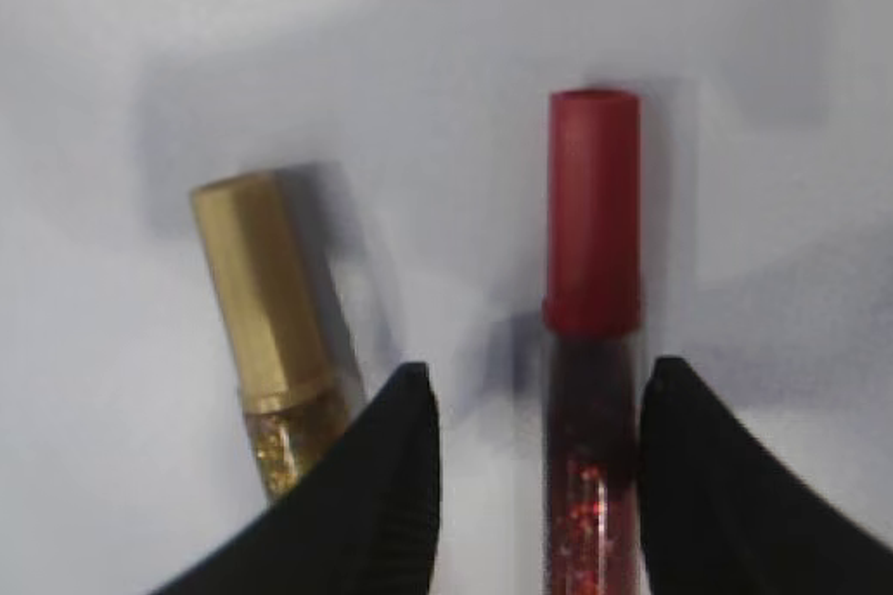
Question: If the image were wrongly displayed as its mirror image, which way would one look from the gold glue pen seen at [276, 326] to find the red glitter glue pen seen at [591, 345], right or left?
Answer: left

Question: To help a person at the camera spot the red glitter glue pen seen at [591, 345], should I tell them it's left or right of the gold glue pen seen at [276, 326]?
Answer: right

